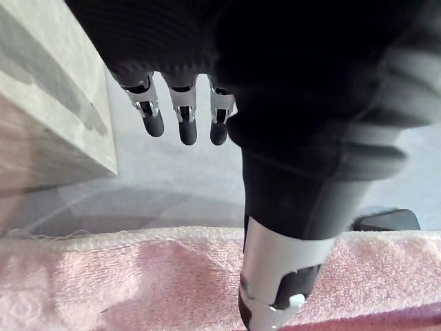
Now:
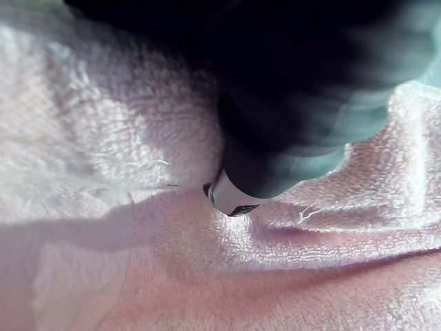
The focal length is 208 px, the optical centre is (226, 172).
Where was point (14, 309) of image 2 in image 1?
out of view
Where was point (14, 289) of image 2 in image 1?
out of view
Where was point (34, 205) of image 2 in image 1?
out of view
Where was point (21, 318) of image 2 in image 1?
out of view
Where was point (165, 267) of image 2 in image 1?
out of view
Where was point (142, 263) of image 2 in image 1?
out of view
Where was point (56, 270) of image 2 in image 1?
out of view
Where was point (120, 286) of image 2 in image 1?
out of view
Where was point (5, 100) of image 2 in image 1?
out of view
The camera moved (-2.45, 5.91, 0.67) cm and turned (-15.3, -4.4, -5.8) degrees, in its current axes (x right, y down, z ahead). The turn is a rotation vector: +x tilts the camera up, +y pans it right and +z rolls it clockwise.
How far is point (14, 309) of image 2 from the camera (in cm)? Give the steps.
In image 1: out of view, so can't triangulate
Depth ≈ 12.7 cm
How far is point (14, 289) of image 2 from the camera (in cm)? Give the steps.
In image 1: out of view, so can't triangulate
Depth ≈ 13.0 cm
